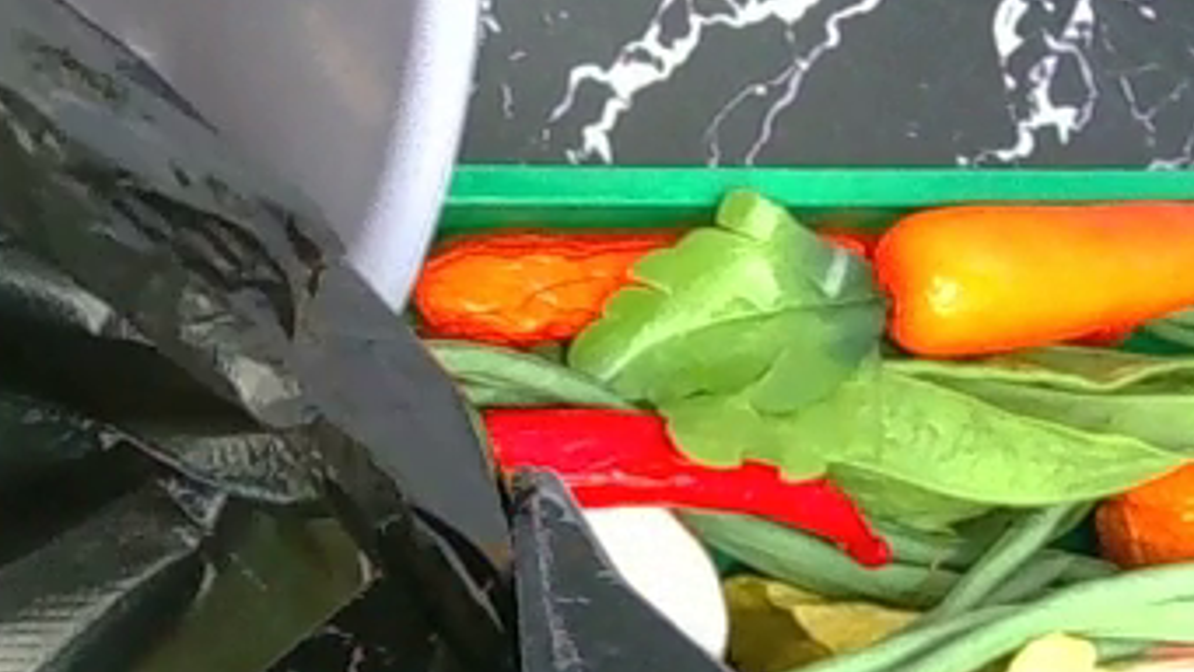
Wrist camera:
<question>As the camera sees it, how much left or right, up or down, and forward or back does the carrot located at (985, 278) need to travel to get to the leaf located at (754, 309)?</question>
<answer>68 mm to the left / 9 mm down / 1 mm forward</answer>
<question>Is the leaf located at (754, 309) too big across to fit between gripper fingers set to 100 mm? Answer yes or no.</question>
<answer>No</answer>
